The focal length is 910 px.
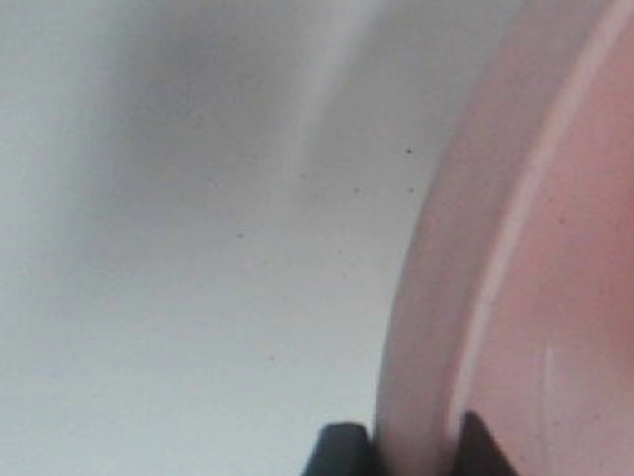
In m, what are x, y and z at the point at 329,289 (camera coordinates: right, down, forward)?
(0.003, 0.013, 0.232)

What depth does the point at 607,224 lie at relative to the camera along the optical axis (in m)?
0.143

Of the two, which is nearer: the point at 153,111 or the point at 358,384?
the point at 153,111

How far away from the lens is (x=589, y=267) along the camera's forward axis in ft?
0.470

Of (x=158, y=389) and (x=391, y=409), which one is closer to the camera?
(x=391, y=409)

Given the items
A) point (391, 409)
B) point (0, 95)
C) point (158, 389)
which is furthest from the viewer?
point (158, 389)

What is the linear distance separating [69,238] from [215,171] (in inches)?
1.38

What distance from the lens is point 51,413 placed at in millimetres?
209

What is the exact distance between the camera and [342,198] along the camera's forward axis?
0.745 ft

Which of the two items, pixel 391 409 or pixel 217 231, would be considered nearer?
pixel 391 409

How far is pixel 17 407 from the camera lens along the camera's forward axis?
0.205 m

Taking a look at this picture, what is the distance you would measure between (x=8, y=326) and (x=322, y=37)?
0.311ft

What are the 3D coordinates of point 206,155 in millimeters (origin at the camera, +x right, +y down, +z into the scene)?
(-25, -19, 209)

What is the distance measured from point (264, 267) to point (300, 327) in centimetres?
2.0

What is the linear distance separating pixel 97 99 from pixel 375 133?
6.8 cm

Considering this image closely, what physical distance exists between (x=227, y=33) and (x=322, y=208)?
0.048m

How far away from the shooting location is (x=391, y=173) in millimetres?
232

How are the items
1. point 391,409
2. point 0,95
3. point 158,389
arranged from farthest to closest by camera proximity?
point 158,389, point 0,95, point 391,409

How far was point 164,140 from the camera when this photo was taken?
0.204m

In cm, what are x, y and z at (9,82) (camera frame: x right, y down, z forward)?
(-6.1, -3.1, 18.7)

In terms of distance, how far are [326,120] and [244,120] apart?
0.021 meters

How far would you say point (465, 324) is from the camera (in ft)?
0.297

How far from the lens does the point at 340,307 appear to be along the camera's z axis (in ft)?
0.770
